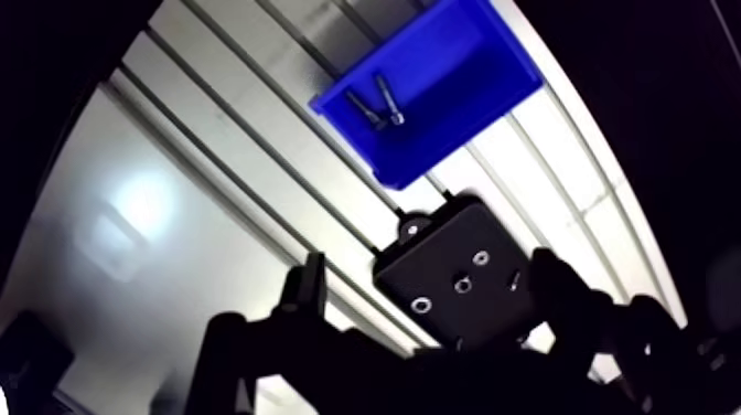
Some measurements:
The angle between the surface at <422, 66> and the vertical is 87°.
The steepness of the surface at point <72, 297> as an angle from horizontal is 0°.
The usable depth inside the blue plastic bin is 7.2 cm.
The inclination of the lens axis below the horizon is 66°.
